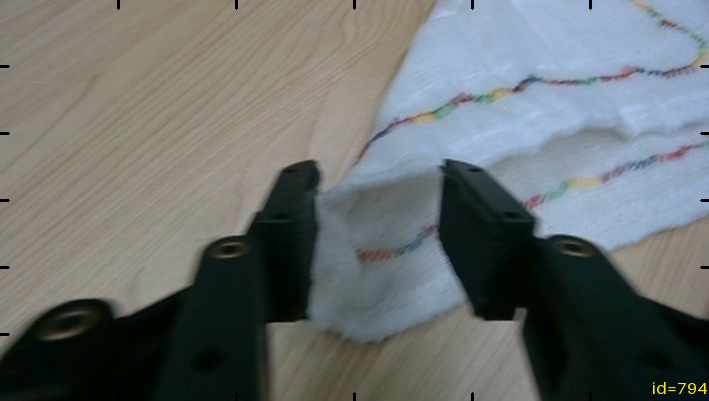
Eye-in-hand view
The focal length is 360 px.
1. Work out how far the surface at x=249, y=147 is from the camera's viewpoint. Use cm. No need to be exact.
Depth: 16 centimeters.
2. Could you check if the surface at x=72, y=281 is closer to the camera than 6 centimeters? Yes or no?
no
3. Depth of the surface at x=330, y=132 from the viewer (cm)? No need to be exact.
The camera is 16 centimeters from the surface at x=330, y=132.
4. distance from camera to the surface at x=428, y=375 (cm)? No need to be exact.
12 centimeters from the camera.
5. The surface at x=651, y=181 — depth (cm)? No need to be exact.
It's about 15 centimeters away.
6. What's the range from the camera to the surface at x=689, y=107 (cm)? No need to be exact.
About 16 centimeters.
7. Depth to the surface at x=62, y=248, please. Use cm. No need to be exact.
It's roughly 14 centimeters from the lens.
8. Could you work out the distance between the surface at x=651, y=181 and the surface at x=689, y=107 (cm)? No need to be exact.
About 5 centimeters, straight-line.
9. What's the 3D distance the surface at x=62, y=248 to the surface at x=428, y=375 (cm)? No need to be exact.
Roughly 14 centimeters in a straight line.
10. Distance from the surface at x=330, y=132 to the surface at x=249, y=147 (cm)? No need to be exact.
roughly 4 centimeters
